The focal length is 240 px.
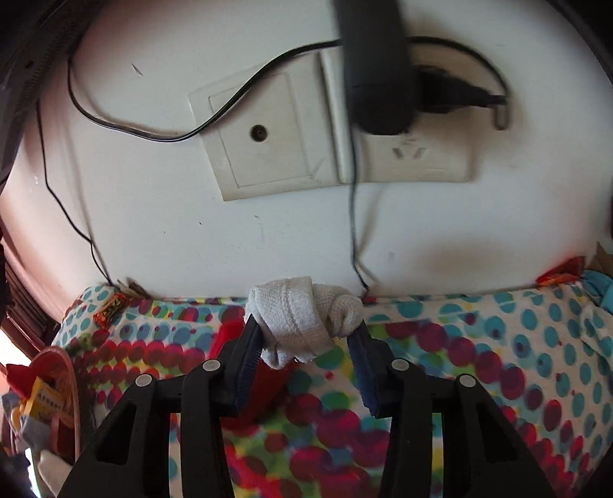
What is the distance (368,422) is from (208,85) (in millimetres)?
248

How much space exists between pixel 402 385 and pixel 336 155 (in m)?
0.123

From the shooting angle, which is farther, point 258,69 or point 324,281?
point 324,281

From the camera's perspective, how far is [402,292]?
0.209m

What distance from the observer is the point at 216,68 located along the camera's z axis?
0.101 m

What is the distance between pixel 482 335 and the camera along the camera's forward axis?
0.156 meters

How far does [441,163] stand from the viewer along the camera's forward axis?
0.121 m

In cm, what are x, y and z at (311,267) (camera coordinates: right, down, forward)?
(0.5, 0.6, 20.4)

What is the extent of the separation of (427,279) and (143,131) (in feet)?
0.896

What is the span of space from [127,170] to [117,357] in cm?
21.6

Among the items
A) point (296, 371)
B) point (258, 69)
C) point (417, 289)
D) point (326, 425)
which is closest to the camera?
point (258, 69)

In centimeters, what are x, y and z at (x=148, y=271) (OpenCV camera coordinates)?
(-19.5, 1.3, 24.7)

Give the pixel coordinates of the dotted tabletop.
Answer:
(498, 364)

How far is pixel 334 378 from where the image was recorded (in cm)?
16.5

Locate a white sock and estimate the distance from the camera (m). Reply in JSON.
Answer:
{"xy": [303, 322], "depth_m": 0.097}

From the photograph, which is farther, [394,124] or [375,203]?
[375,203]

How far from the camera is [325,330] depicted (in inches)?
3.84

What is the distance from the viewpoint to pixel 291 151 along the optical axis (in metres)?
0.132

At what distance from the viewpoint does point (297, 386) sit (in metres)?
0.165
